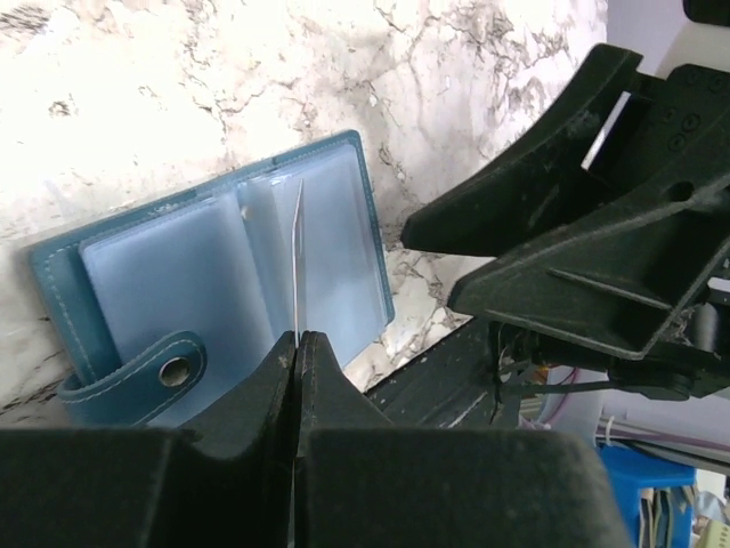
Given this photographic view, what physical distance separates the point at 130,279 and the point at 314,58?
5.13 inches

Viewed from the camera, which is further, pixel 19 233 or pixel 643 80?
pixel 643 80

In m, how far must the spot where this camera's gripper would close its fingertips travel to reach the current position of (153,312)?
0.049

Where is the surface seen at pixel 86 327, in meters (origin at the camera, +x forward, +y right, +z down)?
(0.138, -0.082, 0.016)

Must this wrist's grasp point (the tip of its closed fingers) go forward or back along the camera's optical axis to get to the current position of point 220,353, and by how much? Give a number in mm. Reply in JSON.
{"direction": "forward", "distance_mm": 30}

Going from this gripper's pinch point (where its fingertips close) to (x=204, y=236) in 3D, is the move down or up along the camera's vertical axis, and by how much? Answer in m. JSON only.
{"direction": "up", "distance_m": 0.033}

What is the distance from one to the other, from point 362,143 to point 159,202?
114 millimetres

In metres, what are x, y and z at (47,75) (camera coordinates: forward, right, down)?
(0.132, -0.090, -0.056)

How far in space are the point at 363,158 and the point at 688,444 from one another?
2.208 feet

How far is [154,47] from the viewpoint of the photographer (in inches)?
6.21

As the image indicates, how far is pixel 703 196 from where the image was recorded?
0.556 ft

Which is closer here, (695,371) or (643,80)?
(643,80)

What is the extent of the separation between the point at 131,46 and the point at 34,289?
82 mm

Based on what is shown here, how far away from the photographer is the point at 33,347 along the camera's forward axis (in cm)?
13.5

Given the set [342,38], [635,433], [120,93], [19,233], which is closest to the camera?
[19,233]

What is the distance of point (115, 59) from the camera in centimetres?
14.8

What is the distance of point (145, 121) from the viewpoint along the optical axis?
15.7 centimetres

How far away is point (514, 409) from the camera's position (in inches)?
17.92

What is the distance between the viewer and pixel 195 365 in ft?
0.473

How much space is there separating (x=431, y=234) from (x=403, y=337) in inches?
3.80

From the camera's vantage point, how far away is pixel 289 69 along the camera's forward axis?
0.207m

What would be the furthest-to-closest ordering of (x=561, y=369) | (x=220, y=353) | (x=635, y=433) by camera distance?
(x=635, y=433) → (x=561, y=369) → (x=220, y=353)

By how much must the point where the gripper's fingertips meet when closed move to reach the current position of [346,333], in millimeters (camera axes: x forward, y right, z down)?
(87, 10, 8)

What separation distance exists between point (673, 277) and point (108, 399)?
7.73 inches

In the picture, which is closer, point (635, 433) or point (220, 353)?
point (220, 353)

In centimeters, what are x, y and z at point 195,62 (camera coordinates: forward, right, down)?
(17.1, -6.0, -7.5)

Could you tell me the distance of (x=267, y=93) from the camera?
7.82 inches
